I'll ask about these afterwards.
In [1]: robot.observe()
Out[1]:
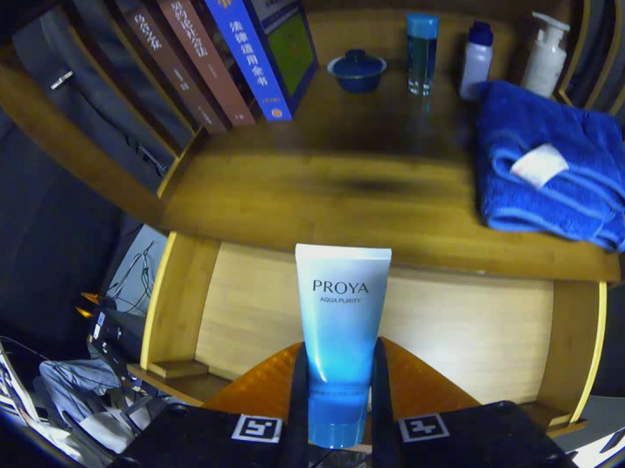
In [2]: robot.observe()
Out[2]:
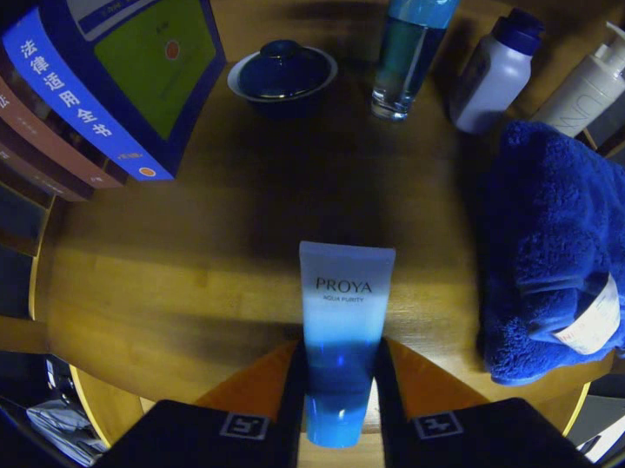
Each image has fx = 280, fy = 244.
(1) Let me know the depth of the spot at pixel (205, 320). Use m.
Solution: 0.162
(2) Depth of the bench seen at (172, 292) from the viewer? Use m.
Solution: 0.168
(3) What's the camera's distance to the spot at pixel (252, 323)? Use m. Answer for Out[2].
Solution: 0.161
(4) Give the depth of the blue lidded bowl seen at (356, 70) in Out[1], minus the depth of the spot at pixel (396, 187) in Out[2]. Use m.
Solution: 0.114
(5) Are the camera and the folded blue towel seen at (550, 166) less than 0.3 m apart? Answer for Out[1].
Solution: yep
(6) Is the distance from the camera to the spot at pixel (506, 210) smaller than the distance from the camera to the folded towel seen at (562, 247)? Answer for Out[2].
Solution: nope
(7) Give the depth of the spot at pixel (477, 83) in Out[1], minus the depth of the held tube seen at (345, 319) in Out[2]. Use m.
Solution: 0.136
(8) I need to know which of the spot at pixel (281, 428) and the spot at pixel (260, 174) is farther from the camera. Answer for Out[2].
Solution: spot at pixel (260, 174)
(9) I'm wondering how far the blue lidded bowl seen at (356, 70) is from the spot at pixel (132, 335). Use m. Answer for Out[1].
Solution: 1.031
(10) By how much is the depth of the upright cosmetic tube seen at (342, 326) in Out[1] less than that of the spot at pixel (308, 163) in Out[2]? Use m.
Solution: 0.067
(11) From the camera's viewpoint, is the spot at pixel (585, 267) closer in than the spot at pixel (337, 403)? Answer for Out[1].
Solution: nope
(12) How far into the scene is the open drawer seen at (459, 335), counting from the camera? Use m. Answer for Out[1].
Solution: 0.272
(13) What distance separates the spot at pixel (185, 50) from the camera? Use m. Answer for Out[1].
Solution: 0.235
